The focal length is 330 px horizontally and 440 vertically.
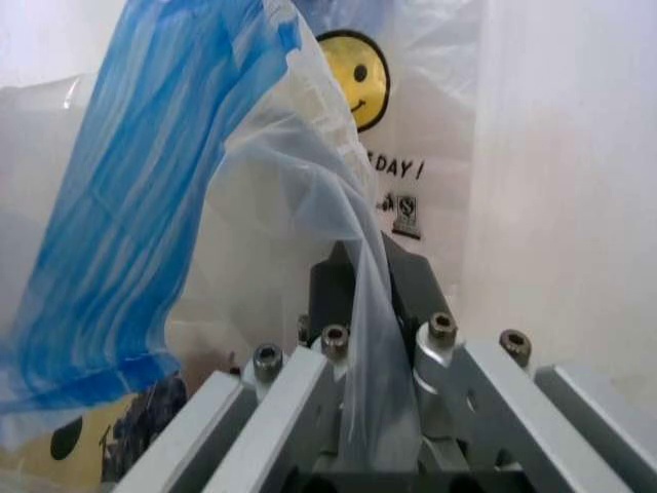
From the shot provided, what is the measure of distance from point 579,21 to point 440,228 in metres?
0.188

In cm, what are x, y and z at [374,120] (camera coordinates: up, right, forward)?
(10.7, 5.6, 36.9)

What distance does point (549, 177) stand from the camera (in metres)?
0.339

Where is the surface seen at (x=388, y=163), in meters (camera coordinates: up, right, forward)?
(0.074, 0.074, 0.383)

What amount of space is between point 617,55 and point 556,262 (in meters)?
0.156

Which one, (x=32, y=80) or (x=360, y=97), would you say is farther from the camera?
(x=32, y=80)

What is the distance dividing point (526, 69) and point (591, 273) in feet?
0.588

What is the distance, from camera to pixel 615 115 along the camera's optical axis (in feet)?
0.999

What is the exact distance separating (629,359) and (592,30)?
270 mm

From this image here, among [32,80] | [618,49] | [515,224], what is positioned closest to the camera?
[618,49]

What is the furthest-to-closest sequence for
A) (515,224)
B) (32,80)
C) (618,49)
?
(32,80), (515,224), (618,49)

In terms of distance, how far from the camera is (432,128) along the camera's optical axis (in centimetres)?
34.5

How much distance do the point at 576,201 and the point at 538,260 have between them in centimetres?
5.9

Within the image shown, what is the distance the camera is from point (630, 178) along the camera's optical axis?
0.315 metres

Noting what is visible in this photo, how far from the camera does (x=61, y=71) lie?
1.802 ft

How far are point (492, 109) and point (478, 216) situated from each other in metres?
0.087

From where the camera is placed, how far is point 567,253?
1.164 ft

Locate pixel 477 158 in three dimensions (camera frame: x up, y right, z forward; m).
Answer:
(0.073, 0.166, 0.356)

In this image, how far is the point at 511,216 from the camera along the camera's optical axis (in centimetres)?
36.4

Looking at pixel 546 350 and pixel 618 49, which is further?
pixel 546 350

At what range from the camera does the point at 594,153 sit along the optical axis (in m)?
0.319

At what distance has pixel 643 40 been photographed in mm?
283

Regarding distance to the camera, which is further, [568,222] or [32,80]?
[32,80]
